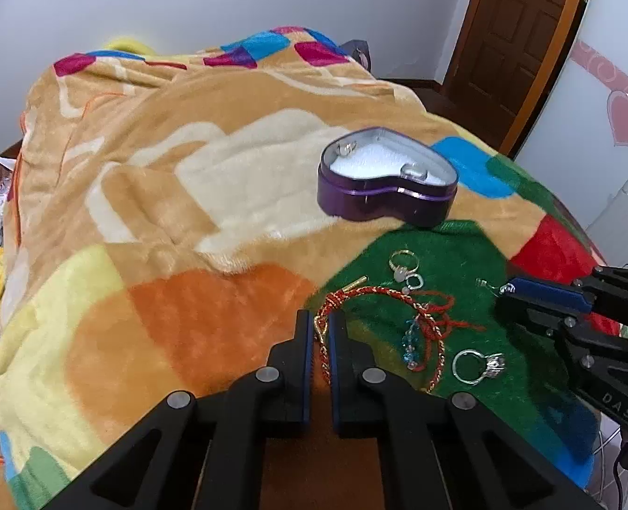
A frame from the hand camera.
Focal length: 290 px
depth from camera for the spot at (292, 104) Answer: 27.3 cm
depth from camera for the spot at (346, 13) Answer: 113.3 cm
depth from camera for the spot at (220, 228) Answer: 18.5 cm
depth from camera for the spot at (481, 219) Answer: 20.1 cm
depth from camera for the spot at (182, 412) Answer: 6.3 cm
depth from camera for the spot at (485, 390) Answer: 12.2 cm
